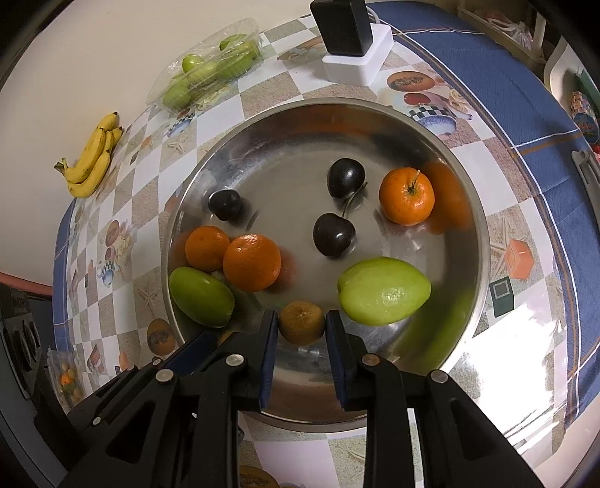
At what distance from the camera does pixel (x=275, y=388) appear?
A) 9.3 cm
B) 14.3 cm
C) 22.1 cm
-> B
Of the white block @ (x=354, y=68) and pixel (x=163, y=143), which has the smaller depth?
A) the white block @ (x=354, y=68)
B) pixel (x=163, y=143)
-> A
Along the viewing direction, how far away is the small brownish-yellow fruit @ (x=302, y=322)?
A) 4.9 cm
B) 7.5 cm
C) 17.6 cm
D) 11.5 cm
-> D
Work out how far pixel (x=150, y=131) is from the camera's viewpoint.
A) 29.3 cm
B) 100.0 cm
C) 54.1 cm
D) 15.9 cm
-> A
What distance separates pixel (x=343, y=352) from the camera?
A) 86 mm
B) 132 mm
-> A
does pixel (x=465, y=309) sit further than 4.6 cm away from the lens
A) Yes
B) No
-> A
